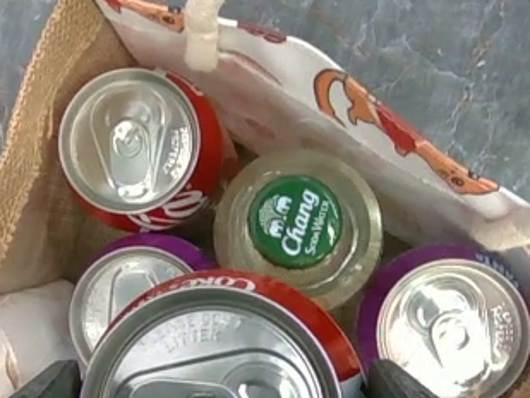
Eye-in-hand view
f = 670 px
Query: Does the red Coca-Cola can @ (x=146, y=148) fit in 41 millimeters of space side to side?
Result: No.
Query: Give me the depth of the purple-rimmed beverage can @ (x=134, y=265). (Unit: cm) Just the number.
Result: 24.9
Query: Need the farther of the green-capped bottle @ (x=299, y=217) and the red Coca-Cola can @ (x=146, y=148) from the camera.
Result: red Coca-Cola can
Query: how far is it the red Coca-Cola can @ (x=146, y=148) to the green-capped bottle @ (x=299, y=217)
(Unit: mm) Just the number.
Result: 82
